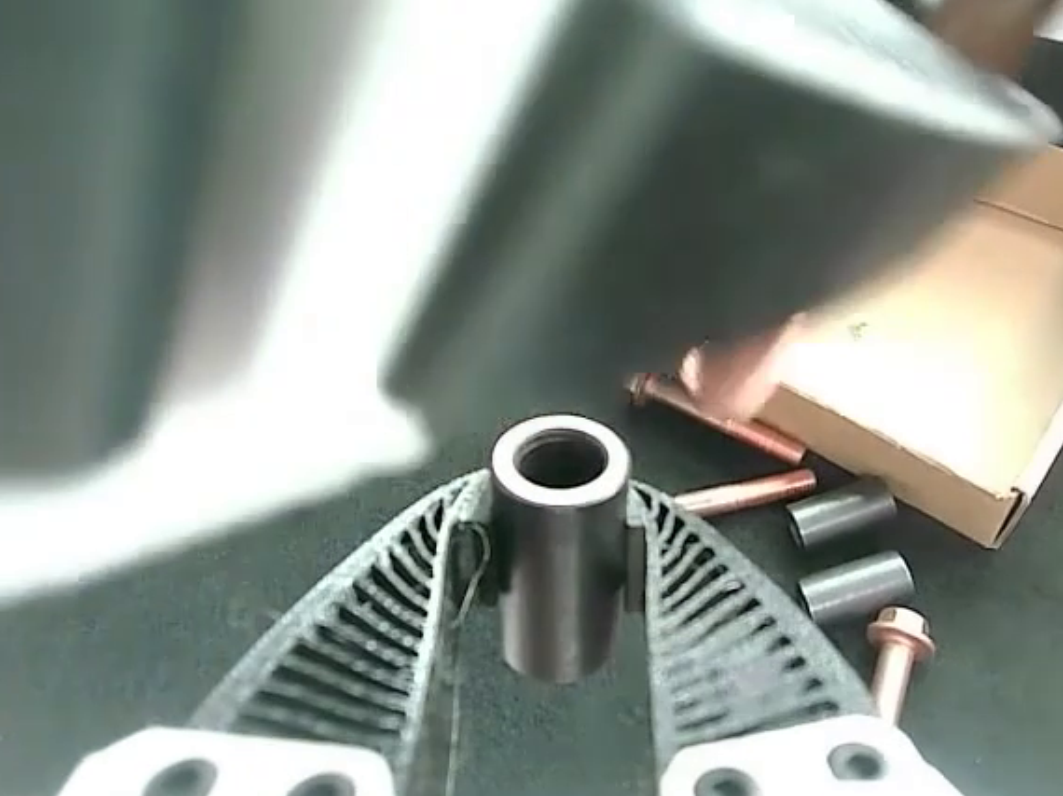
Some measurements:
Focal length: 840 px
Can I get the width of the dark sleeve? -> 2 cm
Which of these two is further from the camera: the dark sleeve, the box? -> The box
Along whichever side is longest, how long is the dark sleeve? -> 4 cm
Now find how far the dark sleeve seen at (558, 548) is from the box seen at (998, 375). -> 28 cm
